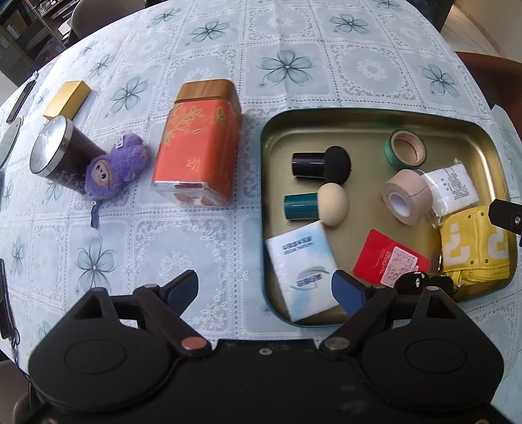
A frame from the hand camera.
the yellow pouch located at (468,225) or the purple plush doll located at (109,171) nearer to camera The yellow pouch.
